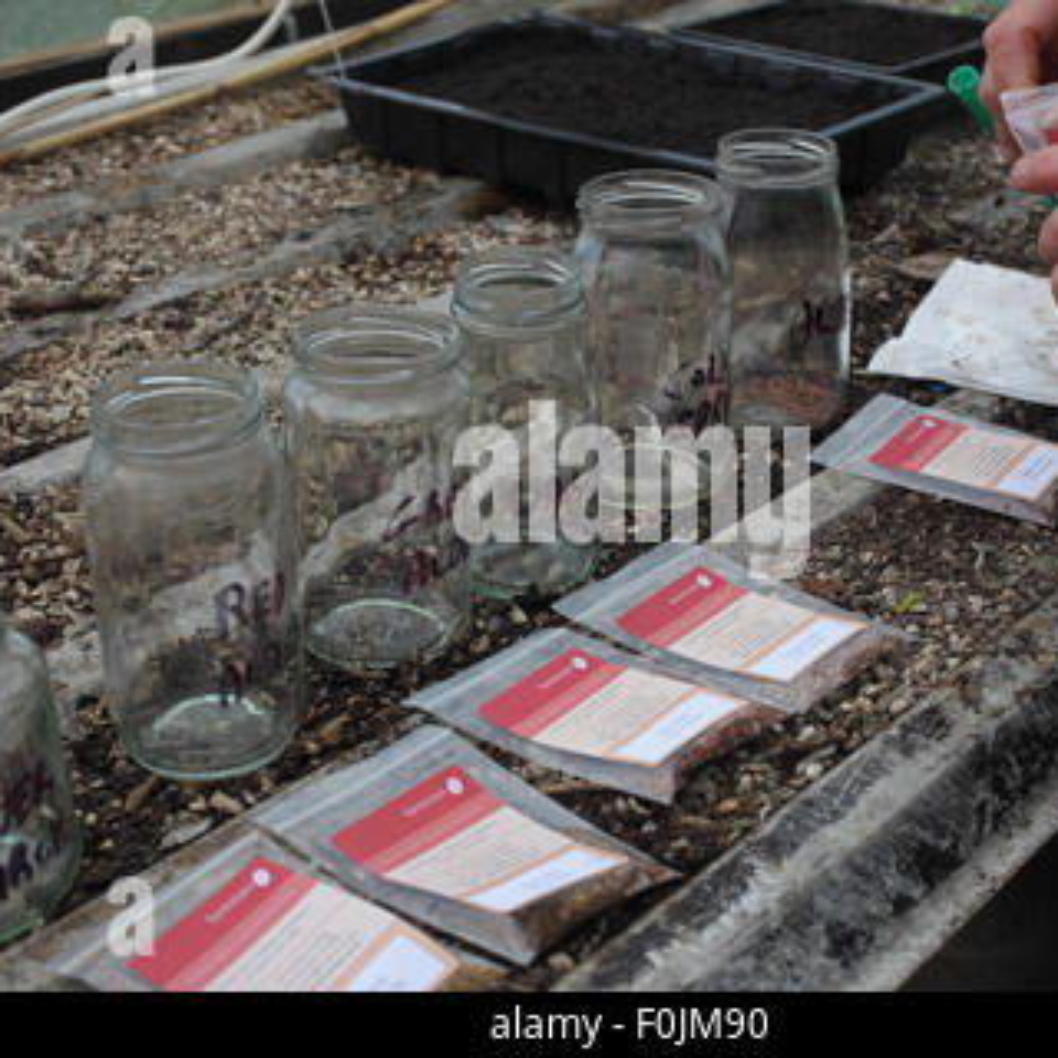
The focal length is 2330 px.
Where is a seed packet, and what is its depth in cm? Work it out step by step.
Pixel: (269, 937)
Edges: (57, 957), (497, 973)
Size in pixels = √((497 - 57)² + (973 - 957)²) = 440 px
Physical size ≈ 12.9 cm
Distance = focal length · physical size / size in pixels = 2330 · 12.9 / 440 = 68.3 cm
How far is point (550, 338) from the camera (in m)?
0.813
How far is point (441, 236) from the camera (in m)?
1.144
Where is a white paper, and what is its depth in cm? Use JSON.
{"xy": [1010, 348], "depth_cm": 101.7}
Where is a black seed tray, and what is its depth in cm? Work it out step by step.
Pixel: (596, 153)
Edges: (319, 74), (934, 107)
Size in pixels = √((934 - 319)² + (107 - 74)²) = 616 px
Physical size ≈ 32.1 cm
Distance = focal length · physical size / size in pixels = 2330 · 32.1 / 616 = 121.4 cm
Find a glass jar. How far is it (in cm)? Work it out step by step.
Pixel: (193, 570)
Edges: (170, 365), (216, 778)
Size in pixels = √((216 - 170)² + (778 - 365)²) = 416 px
Physical size ≈ 13.3 cm
Distance = focal length · physical size / size in pixels = 2330 · 13.3 / 416 = 74.5 cm
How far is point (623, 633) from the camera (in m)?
0.809
